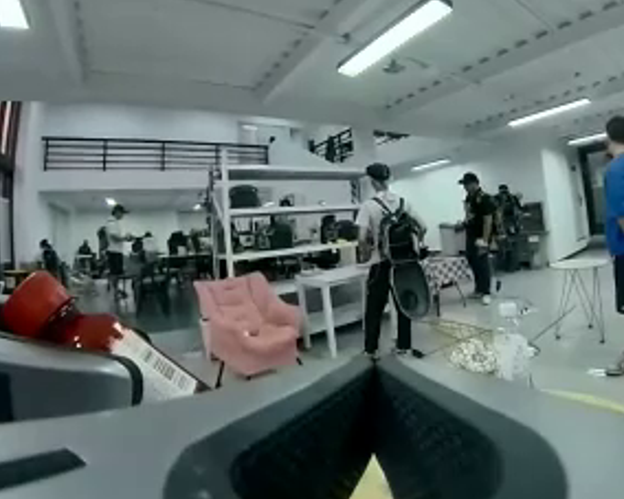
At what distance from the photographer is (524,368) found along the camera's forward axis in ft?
1.671

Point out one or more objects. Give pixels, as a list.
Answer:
- bottle (38, 306)

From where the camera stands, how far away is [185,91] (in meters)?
3.427

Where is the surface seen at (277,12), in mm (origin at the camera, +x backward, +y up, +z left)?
(-2223, 1828, 334)

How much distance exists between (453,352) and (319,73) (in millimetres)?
3091

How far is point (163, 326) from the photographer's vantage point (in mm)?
3696

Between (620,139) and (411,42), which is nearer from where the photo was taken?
(620,139)

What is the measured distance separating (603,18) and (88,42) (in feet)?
15.012

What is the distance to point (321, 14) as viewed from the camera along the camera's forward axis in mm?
2255

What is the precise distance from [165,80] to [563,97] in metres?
5.360

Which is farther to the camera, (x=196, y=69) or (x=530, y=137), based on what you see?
(x=530, y=137)

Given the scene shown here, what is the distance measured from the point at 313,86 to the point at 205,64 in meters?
1.286

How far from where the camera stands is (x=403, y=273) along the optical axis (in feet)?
8.224

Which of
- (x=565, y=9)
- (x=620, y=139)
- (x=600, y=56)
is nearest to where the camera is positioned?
(x=620, y=139)

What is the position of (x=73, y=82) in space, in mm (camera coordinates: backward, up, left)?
(-2758, 1515, 2414)

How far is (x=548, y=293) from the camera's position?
3524mm

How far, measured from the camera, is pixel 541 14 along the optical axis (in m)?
1.980

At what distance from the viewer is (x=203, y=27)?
237.9 centimetres
